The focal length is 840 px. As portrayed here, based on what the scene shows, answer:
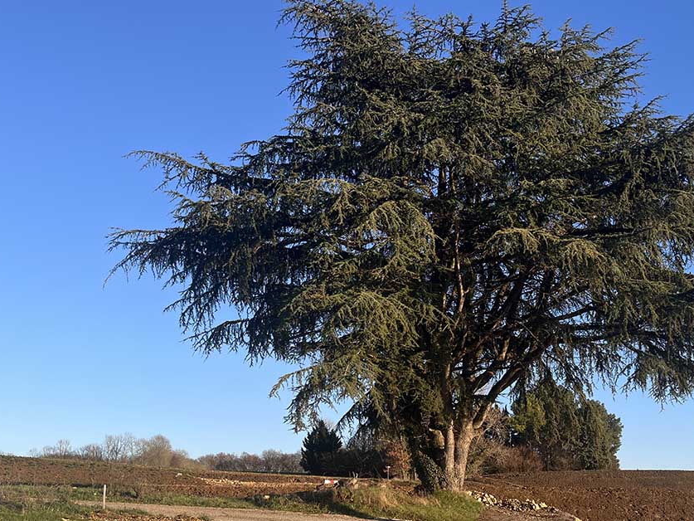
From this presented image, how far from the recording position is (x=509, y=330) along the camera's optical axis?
1990 centimetres

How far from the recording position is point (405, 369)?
18.2 meters

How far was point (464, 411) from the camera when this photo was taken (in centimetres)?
2051

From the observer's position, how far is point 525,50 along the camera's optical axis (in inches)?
782

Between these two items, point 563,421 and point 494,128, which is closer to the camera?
point 494,128

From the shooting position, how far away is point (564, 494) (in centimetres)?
2211

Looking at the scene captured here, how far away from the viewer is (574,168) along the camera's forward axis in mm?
18255

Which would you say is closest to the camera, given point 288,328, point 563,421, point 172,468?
point 288,328

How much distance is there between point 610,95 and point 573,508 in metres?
10.3

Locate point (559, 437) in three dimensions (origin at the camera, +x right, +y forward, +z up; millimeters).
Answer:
(7510, 29509, -6268)

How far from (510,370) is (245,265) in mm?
7012

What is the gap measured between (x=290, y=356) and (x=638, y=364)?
770 centimetres

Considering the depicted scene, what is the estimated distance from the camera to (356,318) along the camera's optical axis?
15716mm

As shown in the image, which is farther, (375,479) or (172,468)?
(172,468)

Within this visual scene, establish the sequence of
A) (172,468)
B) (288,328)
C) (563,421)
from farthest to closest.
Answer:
(172,468), (563,421), (288,328)

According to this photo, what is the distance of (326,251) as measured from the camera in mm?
17189

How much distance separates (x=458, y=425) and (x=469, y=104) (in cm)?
794

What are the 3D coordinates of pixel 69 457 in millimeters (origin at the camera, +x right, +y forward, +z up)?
(-11573, 35905, -8220)

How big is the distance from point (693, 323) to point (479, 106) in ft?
20.5

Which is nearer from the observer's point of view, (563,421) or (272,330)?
(272,330)

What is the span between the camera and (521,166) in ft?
61.2

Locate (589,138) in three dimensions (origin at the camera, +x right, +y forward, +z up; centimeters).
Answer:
(567, 1950, 287)

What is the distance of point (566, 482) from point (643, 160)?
1091cm
